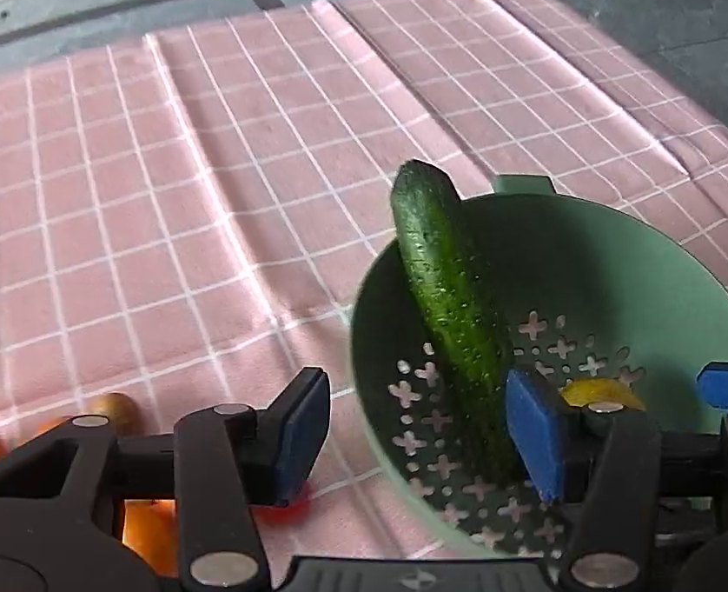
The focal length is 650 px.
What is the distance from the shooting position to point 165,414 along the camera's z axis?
1.057 ft

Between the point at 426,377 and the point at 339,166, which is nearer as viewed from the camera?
the point at 426,377

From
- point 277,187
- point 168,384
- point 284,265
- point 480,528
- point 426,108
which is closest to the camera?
point 480,528

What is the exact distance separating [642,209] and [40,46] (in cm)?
134.1

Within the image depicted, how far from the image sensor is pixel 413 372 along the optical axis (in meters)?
0.34

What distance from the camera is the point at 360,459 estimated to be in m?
0.32

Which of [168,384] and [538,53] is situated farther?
[538,53]

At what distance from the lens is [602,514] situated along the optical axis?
0.07 m

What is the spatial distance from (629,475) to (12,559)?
0.08 meters

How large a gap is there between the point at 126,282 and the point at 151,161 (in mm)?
110

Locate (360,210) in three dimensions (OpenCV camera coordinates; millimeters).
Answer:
(-2, -56, 422)

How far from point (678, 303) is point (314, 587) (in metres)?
0.31

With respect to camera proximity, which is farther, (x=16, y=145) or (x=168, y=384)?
(x=16, y=145)

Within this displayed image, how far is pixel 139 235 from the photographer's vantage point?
39.5cm

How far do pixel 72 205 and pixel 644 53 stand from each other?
144.7 cm

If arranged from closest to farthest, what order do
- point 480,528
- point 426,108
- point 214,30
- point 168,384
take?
point 480,528
point 168,384
point 426,108
point 214,30

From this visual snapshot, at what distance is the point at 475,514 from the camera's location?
0.30 m

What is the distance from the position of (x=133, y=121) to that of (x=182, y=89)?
5.3 cm

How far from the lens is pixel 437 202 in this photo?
0.28 meters

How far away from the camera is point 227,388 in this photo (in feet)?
1.10

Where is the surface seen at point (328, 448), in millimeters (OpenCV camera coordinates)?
(-18, 77, 319)

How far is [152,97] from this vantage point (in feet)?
1.59

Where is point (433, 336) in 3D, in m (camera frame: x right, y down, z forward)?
(0.031, 0.018, 0.290)
